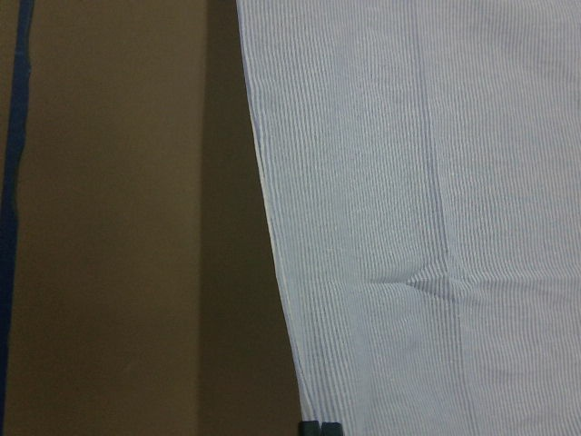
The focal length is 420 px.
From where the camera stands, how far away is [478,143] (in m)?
0.277

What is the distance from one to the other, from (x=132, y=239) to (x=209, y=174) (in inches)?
2.25

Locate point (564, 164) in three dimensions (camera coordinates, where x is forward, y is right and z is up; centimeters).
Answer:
(28.3, 18.4, 3.7)

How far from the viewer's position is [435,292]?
0.833 ft

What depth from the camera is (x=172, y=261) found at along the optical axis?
24.1 centimetres

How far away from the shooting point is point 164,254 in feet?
0.790

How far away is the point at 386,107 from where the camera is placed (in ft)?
0.889

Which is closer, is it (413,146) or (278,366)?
(278,366)

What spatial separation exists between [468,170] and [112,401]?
25.1 cm

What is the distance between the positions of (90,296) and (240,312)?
0.270ft

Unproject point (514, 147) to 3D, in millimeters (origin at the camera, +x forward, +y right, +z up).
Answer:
(280, 148, 48)

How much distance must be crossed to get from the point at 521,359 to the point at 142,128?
267 millimetres

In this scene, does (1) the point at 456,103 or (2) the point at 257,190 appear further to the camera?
(1) the point at 456,103

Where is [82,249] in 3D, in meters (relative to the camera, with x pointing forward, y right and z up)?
(0.235, -0.116, -0.016)

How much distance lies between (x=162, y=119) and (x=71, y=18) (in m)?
0.085

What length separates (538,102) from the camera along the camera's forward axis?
0.288m

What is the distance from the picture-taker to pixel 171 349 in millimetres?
233

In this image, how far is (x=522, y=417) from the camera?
249 mm

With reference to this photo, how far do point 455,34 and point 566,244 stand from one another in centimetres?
15.8

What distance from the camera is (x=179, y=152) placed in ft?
0.827
